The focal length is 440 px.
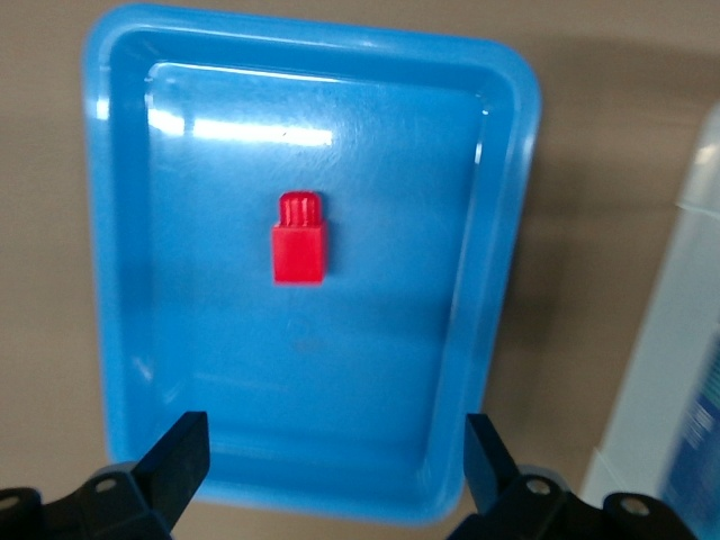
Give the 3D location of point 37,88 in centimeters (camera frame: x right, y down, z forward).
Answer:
(-21.0, -12.0, 27.9)

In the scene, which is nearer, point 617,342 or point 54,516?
point 54,516

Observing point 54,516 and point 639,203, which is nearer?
point 54,516

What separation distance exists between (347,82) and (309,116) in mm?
31

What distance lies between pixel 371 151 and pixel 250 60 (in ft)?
0.299

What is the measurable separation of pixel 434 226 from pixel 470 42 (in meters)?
0.111

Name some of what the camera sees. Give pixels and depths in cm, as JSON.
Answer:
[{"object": "blue tray", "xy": [124, 281], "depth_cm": 28.8}]

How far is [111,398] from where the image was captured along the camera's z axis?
12.07 inches

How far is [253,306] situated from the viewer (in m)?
0.314

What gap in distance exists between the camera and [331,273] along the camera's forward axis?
1.002ft

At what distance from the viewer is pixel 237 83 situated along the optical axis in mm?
273

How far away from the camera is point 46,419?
347mm

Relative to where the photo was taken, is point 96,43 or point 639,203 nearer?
point 96,43

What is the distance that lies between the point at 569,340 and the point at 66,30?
1.282ft

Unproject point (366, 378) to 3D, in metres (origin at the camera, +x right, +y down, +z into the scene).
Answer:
(0.002, 0.078, 0.327)

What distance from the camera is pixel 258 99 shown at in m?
0.275

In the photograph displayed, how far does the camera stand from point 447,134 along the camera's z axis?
0.908 ft

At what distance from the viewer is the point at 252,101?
0.276 metres
